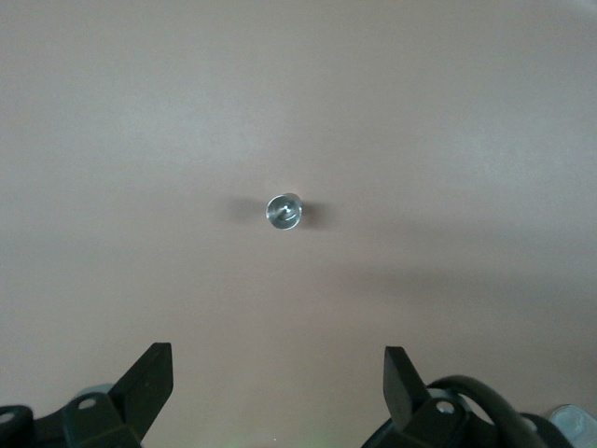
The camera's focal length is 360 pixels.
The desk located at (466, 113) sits 587 millimeters from the camera.
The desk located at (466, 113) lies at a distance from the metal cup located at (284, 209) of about 344 millimeters.
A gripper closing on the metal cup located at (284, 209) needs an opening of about 51 millimeters.
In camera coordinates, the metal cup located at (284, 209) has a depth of 512 millimeters.
